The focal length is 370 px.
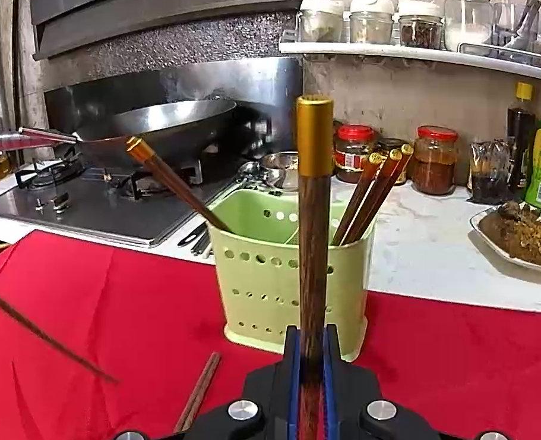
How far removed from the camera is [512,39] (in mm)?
494

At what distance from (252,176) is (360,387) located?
2.299 ft

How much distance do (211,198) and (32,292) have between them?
0.38m

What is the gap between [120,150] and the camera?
1.968 feet

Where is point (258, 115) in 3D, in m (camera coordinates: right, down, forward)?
(-0.032, -0.248, 0.842)

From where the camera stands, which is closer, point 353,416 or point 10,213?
point 353,416

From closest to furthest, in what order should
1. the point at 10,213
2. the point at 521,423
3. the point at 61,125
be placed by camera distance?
the point at 521,423
the point at 10,213
the point at 61,125

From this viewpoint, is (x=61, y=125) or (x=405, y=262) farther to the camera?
(x=61, y=125)

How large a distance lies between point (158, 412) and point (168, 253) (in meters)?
0.28

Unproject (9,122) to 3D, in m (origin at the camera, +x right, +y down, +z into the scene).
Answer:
(-1.021, -0.395, 1.121)

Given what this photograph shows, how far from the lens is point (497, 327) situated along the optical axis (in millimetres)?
335

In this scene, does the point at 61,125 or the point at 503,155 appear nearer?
the point at 503,155

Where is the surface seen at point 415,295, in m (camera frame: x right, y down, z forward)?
(0.175, 0.091, 0.410)

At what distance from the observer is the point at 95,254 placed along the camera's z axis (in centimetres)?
53.3

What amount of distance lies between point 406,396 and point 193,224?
44.9cm

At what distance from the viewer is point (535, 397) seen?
244 millimetres

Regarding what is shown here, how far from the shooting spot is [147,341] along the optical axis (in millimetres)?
364

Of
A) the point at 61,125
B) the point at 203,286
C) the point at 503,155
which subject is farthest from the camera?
the point at 61,125

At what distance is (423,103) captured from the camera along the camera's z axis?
2.287ft

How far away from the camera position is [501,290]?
400 millimetres

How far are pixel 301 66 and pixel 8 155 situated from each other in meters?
1.12

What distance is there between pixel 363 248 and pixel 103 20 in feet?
3.22

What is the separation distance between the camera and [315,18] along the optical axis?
61.2 cm
